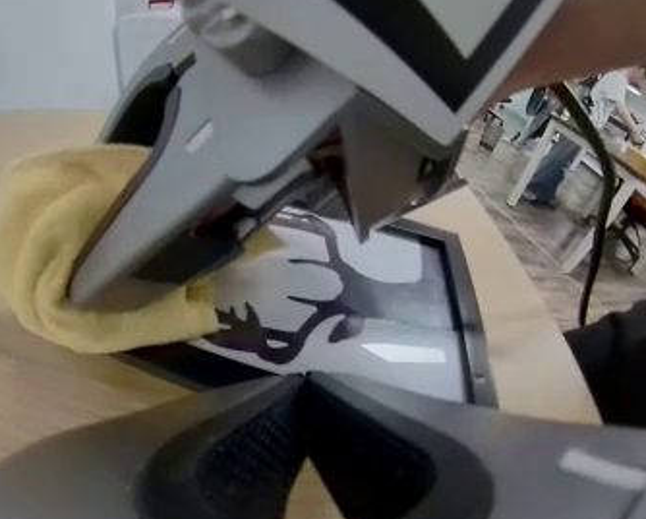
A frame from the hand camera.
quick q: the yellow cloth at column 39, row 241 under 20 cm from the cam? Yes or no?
Yes
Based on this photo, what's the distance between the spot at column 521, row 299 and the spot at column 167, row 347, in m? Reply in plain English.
The distance from the spot at column 521, row 299 to the spot at column 167, row 347 is 0.231 m.
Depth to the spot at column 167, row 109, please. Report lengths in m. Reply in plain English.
The distance between the lens and the spot at column 167, row 109 is 0.089 m.
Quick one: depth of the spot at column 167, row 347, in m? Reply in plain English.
Measured from the camera, the spot at column 167, row 347 is 0.115 m away.
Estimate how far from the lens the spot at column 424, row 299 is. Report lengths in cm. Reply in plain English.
The z-distance from the camera to the spot at column 424, row 299 is 17.1 cm.
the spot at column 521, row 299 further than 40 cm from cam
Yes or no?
No
